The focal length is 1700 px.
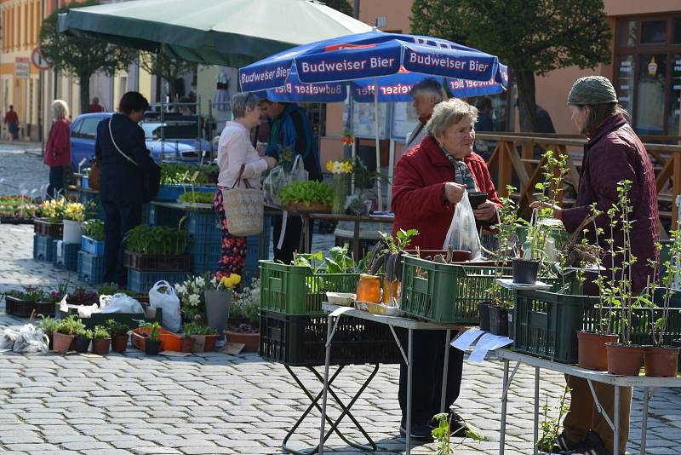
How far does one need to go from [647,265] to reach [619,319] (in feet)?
4.91

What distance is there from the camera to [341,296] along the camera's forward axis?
26.7 feet

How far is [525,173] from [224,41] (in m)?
4.28

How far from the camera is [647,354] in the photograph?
20.2ft

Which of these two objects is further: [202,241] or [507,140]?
[507,140]

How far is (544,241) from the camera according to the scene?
711cm

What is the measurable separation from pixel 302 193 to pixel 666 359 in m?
8.24

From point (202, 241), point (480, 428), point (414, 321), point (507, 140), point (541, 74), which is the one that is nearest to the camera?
point (414, 321)

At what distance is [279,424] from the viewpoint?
9.29 metres

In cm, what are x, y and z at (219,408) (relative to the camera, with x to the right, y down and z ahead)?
(-70, 104, 982)

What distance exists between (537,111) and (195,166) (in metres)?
8.90

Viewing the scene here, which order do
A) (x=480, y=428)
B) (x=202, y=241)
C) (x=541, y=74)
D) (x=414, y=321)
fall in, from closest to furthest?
(x=414, y=321)
(x=480, y=428)
(x=202, y=241)
(x=541, y=74)

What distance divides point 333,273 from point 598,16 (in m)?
16.2

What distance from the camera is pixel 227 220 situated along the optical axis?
14.2m

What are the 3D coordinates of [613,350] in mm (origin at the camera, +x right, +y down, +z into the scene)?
(971, 438, 6065)

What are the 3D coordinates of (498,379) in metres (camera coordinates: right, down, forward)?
(1.06, 1.02, 11.42)

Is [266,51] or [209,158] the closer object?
[266,51]

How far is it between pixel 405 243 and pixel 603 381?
82.7 inches

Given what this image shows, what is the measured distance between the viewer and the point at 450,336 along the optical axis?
885 cm

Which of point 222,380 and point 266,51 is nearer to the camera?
point 222,380

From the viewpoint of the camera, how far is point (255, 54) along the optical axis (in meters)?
16.2

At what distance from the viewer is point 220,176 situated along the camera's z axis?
558 inches

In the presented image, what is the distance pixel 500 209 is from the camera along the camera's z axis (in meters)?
8.28
